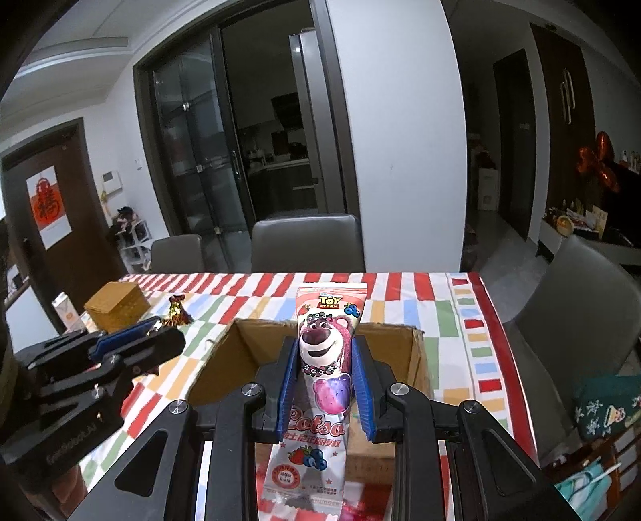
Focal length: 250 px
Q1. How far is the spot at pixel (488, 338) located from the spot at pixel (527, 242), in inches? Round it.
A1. Straight line: 98 in.

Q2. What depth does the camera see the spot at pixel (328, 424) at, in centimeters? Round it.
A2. Looks like 10 cm.

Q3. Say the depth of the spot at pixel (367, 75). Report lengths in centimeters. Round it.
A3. Approximately 89 cm.

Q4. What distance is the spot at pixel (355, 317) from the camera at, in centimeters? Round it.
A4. Close to 13 cm.

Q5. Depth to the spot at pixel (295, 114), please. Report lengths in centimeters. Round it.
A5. About 290 cm from the camera.

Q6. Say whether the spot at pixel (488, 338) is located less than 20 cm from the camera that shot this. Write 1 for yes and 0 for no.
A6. 0

